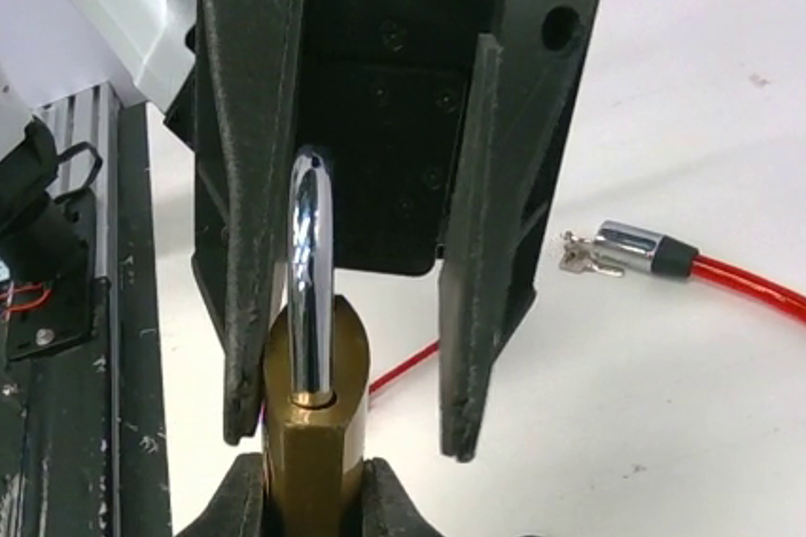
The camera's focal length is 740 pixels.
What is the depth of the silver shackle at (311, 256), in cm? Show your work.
Physical size ≈ 3.5 cm
Endpoints: (311, 148), (311, 399)
Apparent size = 399 - 148 = 251 px
Depth = focal length · physical size / apparent size = 740 · 3.5 / 251 = 10.3 cm
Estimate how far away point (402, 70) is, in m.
0.163
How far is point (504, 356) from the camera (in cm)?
46.3
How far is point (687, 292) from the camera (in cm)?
45.9
